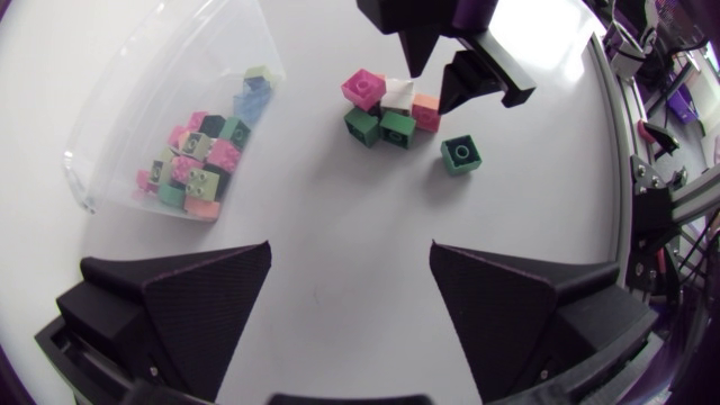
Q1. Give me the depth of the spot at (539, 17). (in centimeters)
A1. 30.0

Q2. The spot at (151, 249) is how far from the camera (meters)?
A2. 0.286

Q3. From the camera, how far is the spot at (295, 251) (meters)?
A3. 0.248

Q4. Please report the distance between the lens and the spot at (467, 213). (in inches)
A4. 9.0

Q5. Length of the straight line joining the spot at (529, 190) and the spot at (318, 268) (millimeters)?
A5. 232

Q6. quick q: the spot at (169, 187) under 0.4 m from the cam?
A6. yes

